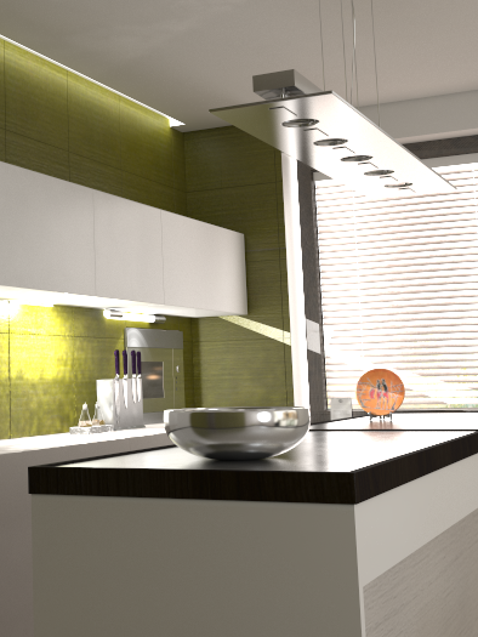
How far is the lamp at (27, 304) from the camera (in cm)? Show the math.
Edge pixels: (8, 302), (52, 307)
Actual span ≈ 18.6 cm
Span in pixels = sqrt((52 - 8)^2 + (307 - 302)^2) = 44 px
Focal length ≈ 1080 px
Depth = focal length * actual span / span in pixels = 1080 * 18.6 / 44 = 456.5 cm
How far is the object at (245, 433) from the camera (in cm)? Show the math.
Edge pixels: (166, 431), (308, 429)
Actual span ≈ 30.5 cm
Span in pixels = sqrt((308 - 166)^2 + (431 - 429)^2) = 142 px
Depth = focal length * actual span / span in pixels = 1080 * 30.5 / 142 = 232.0 cm
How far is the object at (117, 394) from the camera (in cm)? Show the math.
Edge pixels: (118, 349), (116, 430)
Actual span ≈ 35.3 cm
Span in pixels = sqrt((118 - 116)^2 + (430 - 349)^2) = 81 px
Depth = focal length * actual span / span in pixels = 1080 * 35.3 / 81 = 470.7 cm
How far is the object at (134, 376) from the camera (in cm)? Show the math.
Edge pixels: (134, 349), (136, 402)
Actual span ≈ 24.1 cm
Span in pixels = sqrt((136 - 134)^2 + (402 - 349)^2) = 53 px
Depth = focal length * actual span / span in pixels = 1080 * 24.1 / 53 = 491.1 cm
